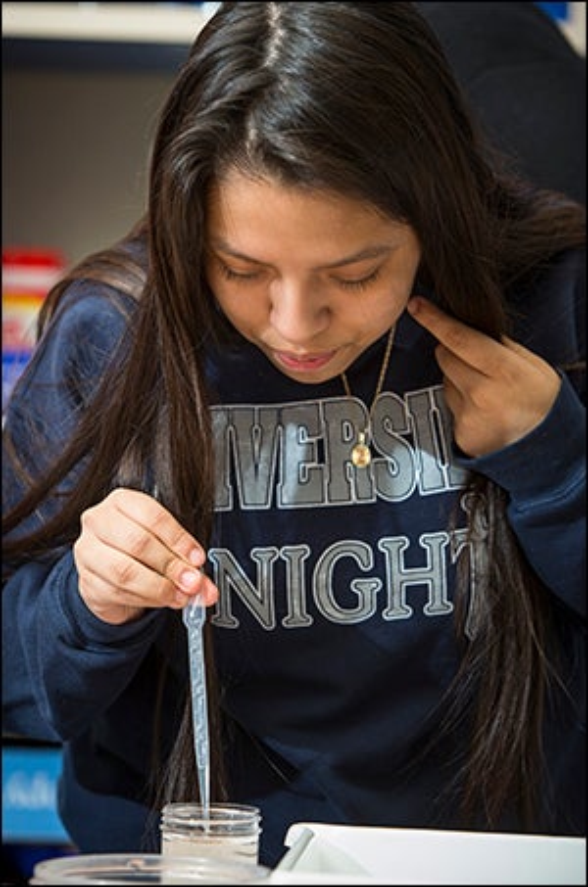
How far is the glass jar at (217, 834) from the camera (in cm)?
109.4
